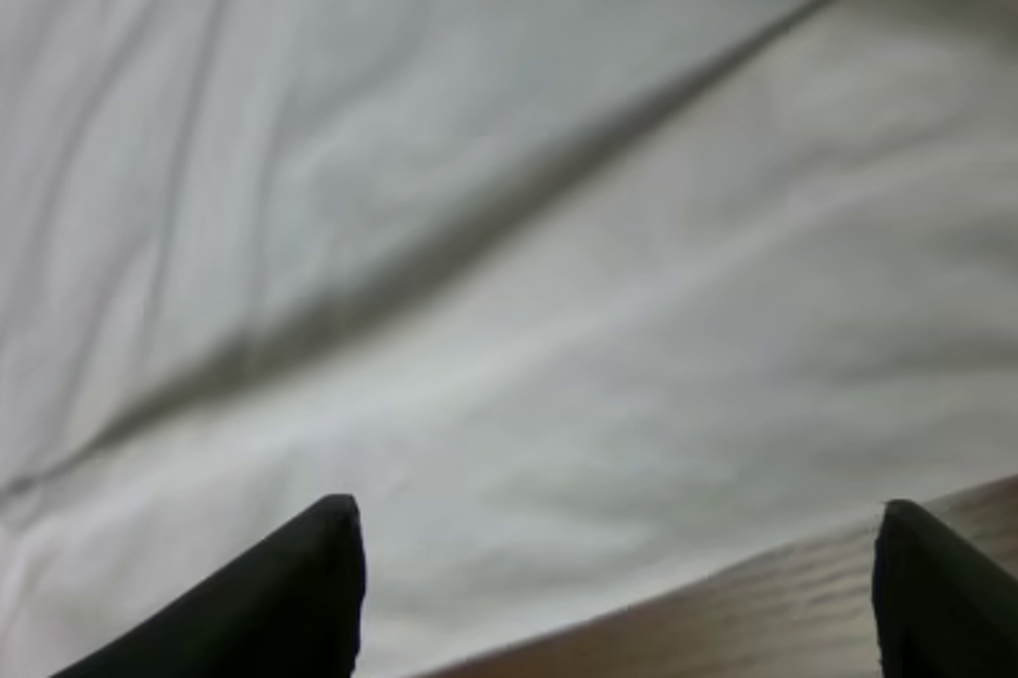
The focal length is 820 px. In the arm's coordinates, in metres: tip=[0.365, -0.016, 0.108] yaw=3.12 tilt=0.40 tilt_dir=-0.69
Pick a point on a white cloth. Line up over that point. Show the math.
White cloth: pixel (631, 187)
Going straight down, the gripper lands at: (769, 322)
Offset right in the picture ≈ -0.037 m
Offset up in the picture ≈ 0.033 m
Picture right, in the arm's axes = (cos(yaw), sin(yaw)) = (cos(3.12), sin(3.12)) = (-1.000, 0.022)
Picture up, in the arm's axes = (-sin(yaw), cos(yaw)) = (-0.022, -1.000)
Move = offset right × picture right + offset up × picture up = -0.037 × (-1.000, 0.022) + 0.033 × (-0.022, -1.000) = (0.036, -0.034) m
New position = tip + move = (0.365, -0.016) + (0.036, -0.034) = (0.401, -0.050) m
Length of the move = √(0.036² + (-0.034)²) = 0.050 m
Lined up to begin with (within 0.02 m)? 0.050 ≥ 0.02, so no
